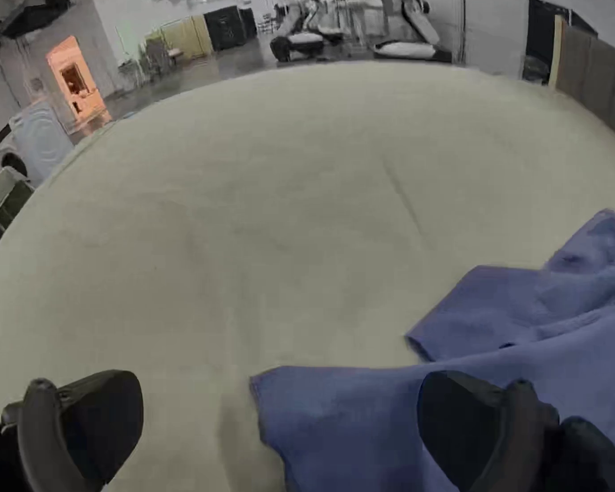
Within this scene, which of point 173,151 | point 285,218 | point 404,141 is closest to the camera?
point 285,218

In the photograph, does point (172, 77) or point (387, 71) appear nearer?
point (387, 71)

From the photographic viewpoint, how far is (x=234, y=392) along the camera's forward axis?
11.6 centimetres

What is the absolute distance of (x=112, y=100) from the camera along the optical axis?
14.050ft

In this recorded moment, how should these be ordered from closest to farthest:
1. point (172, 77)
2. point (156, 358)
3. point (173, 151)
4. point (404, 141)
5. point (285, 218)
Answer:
point (156, 358)
point (285, 218)
point (404, 141)
point (173, 151)
point (172, 77)

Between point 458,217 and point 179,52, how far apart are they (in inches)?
291.49

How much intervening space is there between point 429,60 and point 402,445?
98.75 inches

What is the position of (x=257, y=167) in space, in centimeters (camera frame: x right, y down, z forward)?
(-5.2, -8.5, 25.9)

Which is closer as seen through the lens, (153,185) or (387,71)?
(153,185)

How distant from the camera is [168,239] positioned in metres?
0.200

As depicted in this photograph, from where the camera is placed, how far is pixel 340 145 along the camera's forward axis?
27.0 cm

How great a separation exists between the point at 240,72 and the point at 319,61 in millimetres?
1205

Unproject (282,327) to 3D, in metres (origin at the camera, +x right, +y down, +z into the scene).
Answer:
(-0.014, 0.047, 0.141)

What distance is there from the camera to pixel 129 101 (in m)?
3.513

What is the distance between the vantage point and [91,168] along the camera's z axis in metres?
0.379

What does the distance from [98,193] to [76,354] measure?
0.273 meters

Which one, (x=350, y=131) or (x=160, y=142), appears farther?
(x=160, y=142)

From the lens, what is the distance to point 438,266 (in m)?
0.156

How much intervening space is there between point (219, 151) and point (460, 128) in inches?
13.05

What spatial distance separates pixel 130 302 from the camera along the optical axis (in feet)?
0.525

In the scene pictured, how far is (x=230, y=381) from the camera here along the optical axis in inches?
4.74

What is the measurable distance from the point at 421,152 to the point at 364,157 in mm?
68

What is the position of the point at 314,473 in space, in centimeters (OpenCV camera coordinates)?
(0.6, 10.2, 8.4)
